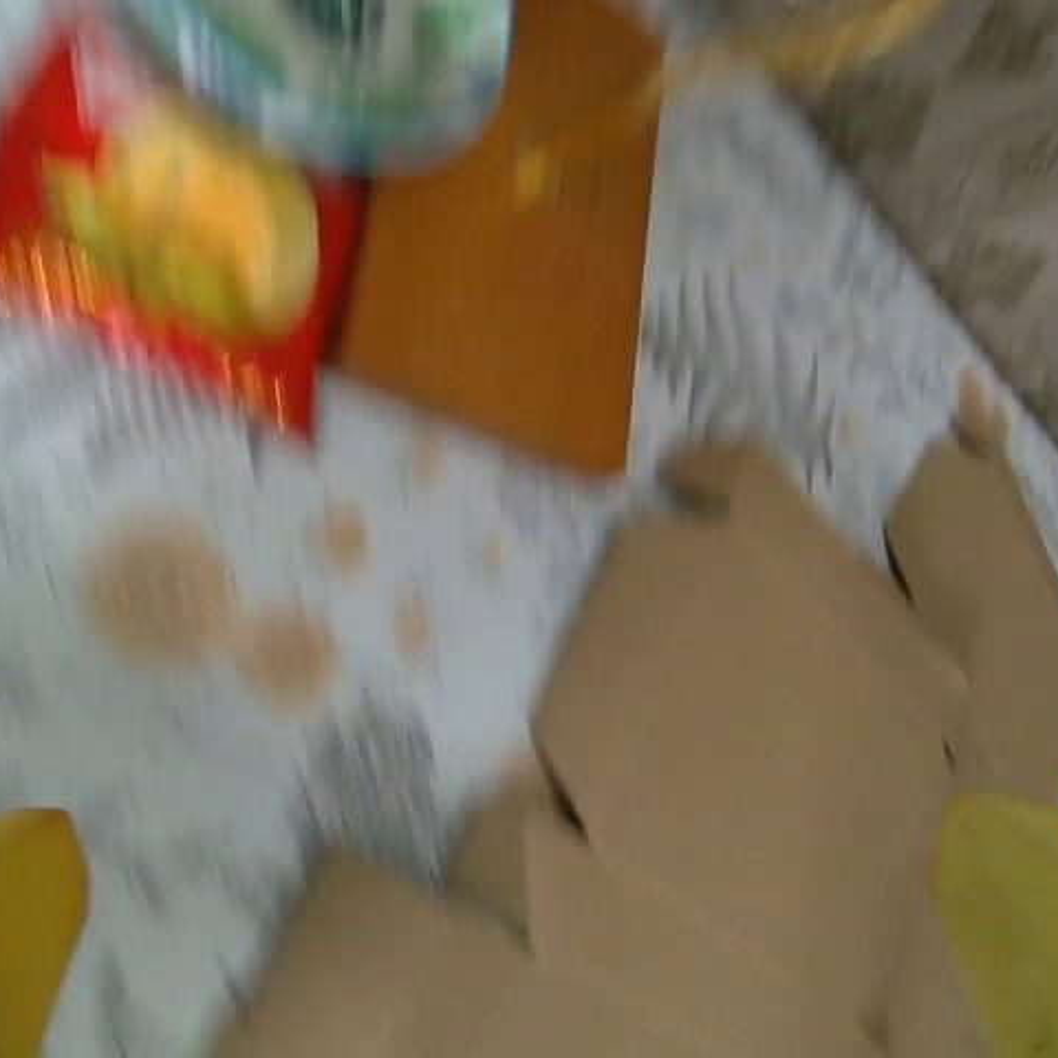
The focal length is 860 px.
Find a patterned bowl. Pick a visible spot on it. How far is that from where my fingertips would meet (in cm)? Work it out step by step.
Where the fingertips would meet: pixel (506, 844), depth ≈ 9.4 cm
Patterned bowl: pixel (353, 87), depth ≈ 25.9 cm
Forward = object depth − fingertip depth = 25.9 − 9.4 = 16.5 cm
Right of the fingertips ≈ -4.3 cm
Down from the fingertips ≈ -16.9 cm
Straight-line distance = √(forward² + right² + down²) = √(16.5² + (-4.3)² + (-16.9)²) = 24.0 cm
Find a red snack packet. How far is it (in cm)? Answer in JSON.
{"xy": [65, 155], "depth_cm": 21.7}
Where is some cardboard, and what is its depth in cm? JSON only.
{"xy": [494, 309], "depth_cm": 29.3}
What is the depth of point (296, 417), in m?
0.25
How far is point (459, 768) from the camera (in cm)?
28.2
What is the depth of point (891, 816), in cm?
41.1
